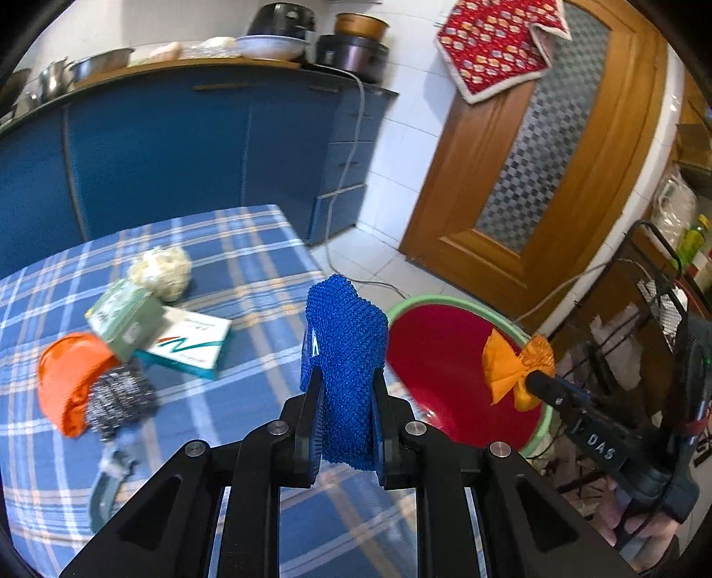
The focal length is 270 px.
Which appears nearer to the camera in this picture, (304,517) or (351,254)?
(304,517)

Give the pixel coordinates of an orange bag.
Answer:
(67, 383)

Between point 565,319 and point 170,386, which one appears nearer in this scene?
point 170,386

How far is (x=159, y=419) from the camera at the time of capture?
6.18 inches

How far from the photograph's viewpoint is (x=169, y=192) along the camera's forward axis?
51.4cm

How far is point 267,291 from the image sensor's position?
27.3 centimetres

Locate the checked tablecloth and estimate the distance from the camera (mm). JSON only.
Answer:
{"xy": [249, 254], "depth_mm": 309}

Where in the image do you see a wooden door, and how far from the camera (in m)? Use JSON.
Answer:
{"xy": [534, 156], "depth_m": 0.803}

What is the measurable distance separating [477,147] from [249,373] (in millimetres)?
1149

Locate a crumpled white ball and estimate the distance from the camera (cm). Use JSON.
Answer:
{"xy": [160, 269], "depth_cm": 20.2}

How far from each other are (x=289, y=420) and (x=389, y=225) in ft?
4.678

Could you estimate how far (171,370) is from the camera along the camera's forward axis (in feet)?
0.615

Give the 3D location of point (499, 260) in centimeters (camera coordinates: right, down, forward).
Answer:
(68.9, -19.9, 112.3)

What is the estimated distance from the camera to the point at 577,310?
487 mm

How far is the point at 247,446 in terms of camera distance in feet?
0.221

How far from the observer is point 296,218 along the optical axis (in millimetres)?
1034

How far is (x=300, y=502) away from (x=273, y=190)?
88.2 centimetres

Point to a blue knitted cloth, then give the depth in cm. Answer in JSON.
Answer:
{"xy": [345, 351], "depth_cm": 11.1}

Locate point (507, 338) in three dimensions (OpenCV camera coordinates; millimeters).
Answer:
(232, 51, 356)

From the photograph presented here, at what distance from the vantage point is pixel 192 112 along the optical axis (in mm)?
427

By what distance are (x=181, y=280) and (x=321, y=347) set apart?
182 mm

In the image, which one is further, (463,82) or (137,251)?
(463,82)

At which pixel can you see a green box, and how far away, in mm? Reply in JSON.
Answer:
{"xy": [125, 320], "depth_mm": 151}
